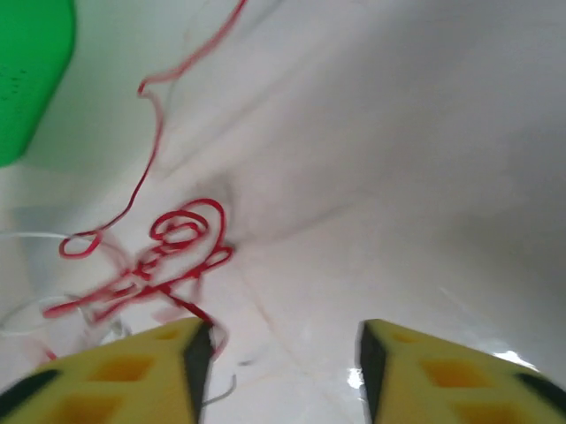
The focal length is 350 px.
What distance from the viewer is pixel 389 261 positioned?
0.126 meters

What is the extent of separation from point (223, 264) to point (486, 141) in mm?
128

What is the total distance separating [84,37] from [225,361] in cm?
23.2

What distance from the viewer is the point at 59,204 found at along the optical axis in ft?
0.960

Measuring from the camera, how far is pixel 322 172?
0.455 ft

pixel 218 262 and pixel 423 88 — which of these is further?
pixel 218 262

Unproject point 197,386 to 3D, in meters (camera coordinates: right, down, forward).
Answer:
(-0.020, 0.043, 0.085)

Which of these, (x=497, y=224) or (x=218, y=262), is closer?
(x=497, y=224)

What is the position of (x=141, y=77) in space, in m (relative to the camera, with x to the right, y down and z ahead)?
(-0.083, -0.079, 0.203)

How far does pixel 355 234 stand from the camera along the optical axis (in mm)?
133

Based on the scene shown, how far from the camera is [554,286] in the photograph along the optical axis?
9.8cm

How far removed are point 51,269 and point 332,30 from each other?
32.5cm

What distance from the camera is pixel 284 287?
15.7cm

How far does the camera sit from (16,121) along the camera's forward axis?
273mm

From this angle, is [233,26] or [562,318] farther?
[233,26]

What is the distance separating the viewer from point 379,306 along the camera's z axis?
0.130 meters

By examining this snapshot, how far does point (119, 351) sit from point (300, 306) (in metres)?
0.092
